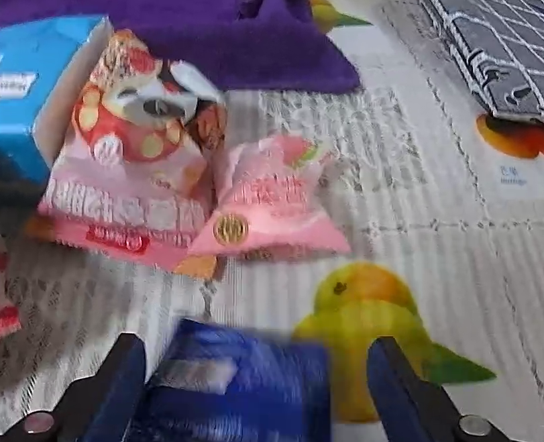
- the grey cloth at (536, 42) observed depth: 25.0 cm.
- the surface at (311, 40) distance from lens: 21.4 cm.
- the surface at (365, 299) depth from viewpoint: 15.1 cm.
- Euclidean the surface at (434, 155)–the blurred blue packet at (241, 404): 15.7 cm.
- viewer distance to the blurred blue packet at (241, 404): 9.2 cm.
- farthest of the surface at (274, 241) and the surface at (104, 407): The surface at (274, 241).
